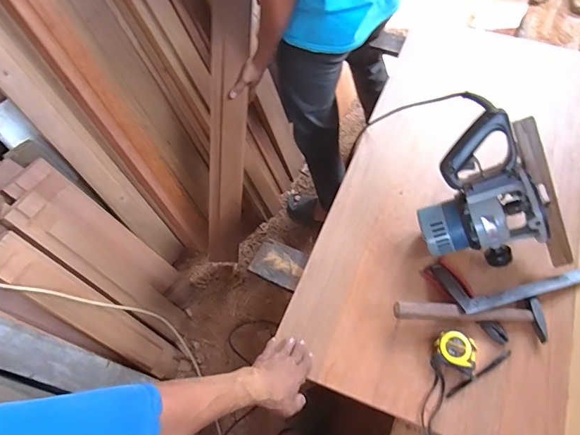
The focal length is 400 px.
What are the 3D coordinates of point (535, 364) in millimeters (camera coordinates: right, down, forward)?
(442, 264, 694)

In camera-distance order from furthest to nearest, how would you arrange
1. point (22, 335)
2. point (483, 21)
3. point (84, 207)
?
point (483, 21)
point (84, 207)
point (22, 335)

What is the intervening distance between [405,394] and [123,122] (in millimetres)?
1140

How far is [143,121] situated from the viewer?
53.69 inches

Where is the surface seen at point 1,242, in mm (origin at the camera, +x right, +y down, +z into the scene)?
(-685, 60, 1023)

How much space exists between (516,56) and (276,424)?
130.8 centimetres

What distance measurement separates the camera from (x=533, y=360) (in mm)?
698

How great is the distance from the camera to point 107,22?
3.915 ft

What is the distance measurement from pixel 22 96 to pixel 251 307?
0.95 metres

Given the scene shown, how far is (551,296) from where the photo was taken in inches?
29.59

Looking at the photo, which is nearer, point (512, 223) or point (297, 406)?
point (297, 406)

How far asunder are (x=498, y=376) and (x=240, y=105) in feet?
3.08

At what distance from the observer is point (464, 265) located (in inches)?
31.27

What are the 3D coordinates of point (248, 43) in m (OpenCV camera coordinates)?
(-0.107, -0.463, 1.091)

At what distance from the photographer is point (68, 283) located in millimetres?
1145

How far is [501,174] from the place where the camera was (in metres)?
0.70

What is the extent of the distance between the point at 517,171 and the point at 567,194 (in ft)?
0.93

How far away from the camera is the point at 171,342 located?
1408mm

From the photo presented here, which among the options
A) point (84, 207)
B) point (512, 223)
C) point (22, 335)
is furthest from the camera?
point (84, 207)

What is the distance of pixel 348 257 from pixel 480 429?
384mm

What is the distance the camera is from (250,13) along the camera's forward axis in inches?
41.56

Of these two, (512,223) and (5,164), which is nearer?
(512,223)

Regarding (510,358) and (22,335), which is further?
(22,335)
